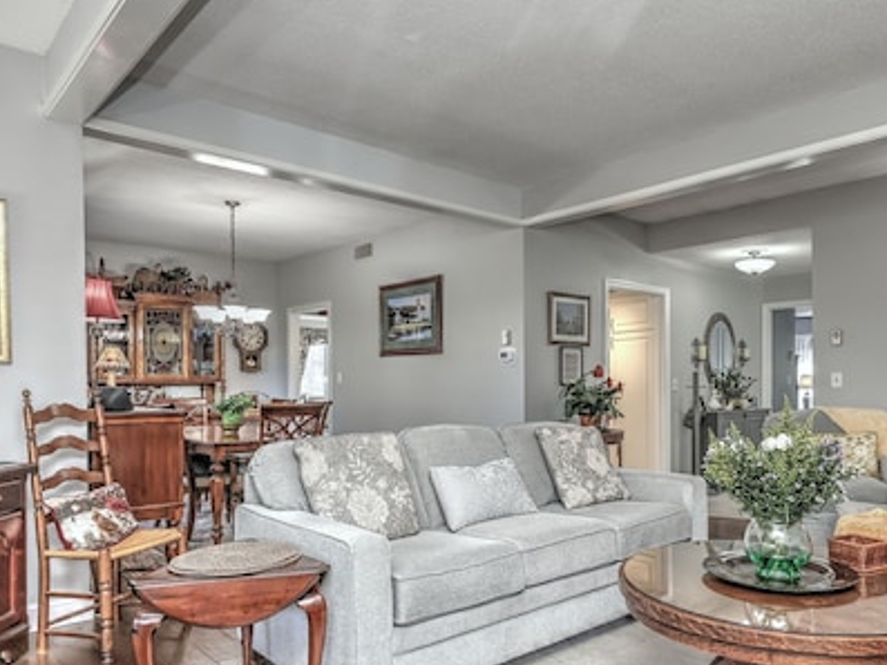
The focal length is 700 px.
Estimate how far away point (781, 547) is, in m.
2.205
